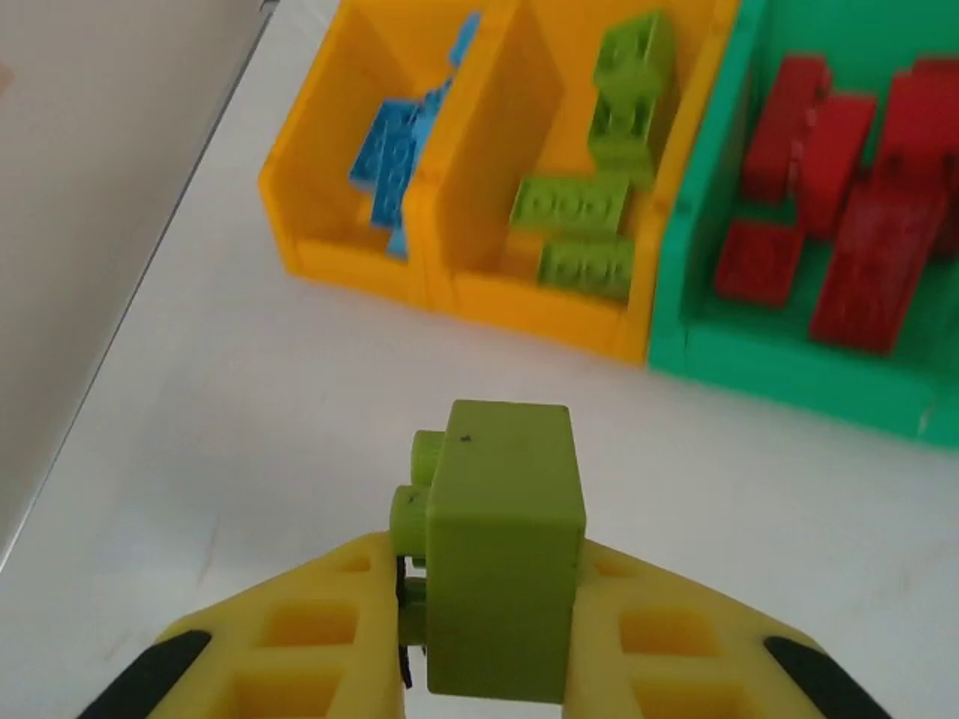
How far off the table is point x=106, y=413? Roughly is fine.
0 cm
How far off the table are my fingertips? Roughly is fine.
21 cm
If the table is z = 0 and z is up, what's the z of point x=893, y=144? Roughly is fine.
6 cm
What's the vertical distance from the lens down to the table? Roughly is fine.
30 cm
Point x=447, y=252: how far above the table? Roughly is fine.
5 cm
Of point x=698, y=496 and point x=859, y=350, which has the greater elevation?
point x=859, y=350
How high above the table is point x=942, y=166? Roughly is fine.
5 cm
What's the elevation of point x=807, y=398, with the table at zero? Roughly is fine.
3 cm
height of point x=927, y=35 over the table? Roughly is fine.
5 cm
